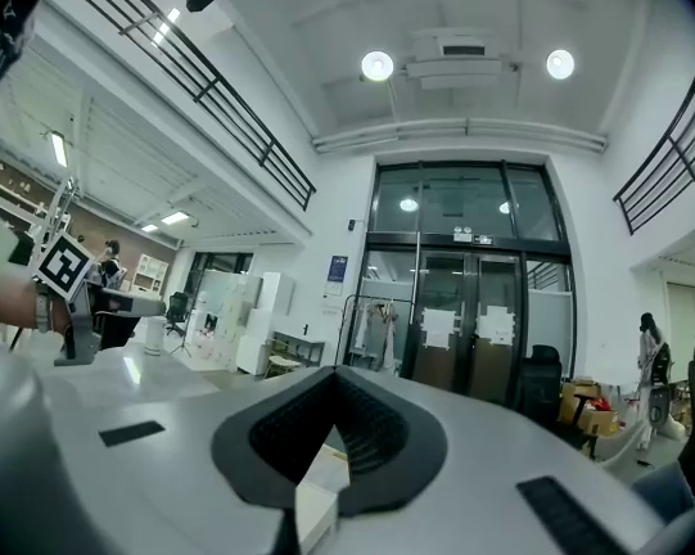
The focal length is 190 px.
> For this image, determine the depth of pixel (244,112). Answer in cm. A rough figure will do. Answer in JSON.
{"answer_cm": 205}
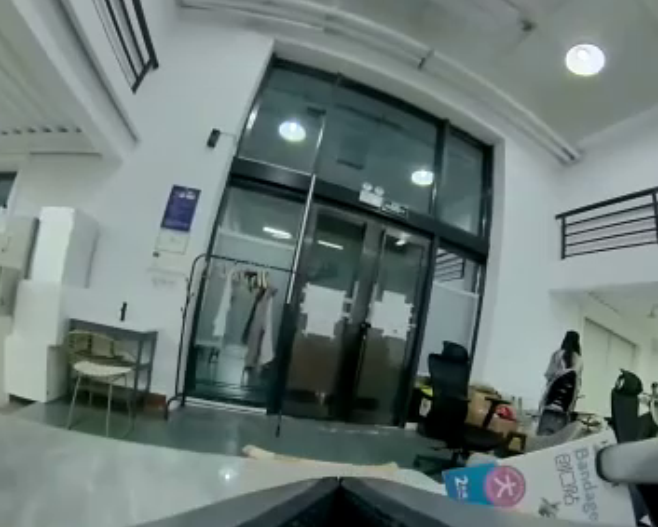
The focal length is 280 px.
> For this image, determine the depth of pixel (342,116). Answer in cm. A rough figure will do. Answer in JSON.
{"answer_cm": 364}
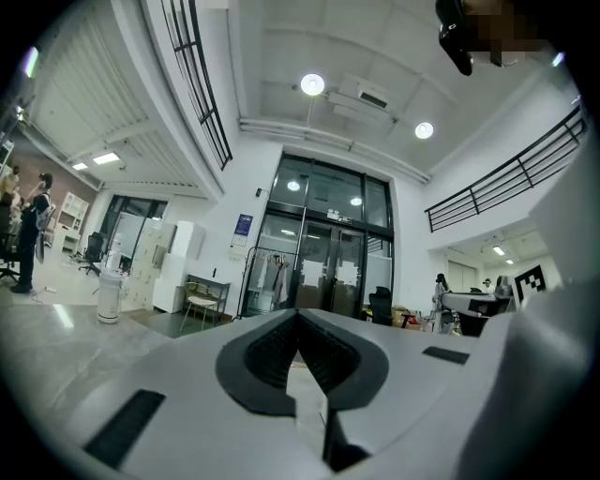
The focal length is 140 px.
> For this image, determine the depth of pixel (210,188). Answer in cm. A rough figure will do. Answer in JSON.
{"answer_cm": 234}
